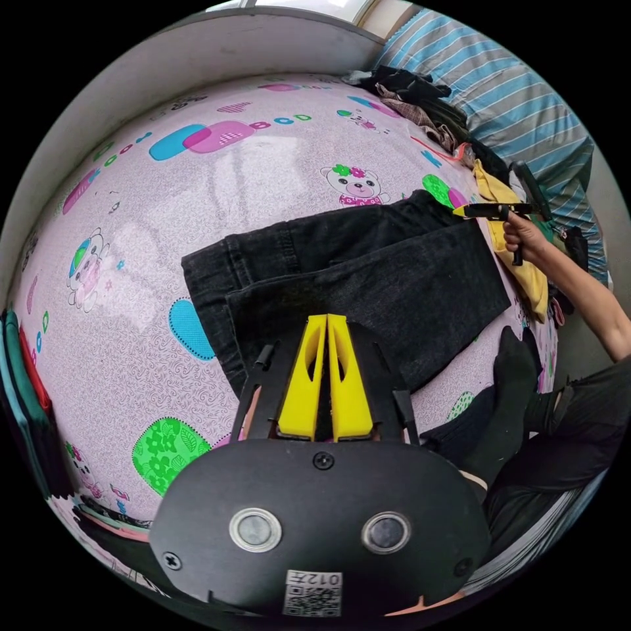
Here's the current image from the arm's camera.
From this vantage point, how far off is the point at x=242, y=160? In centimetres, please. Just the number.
23.6
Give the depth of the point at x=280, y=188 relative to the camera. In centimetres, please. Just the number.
24.1
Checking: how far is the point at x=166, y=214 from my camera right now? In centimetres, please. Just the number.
19.3
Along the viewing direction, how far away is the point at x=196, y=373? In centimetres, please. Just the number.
17.8
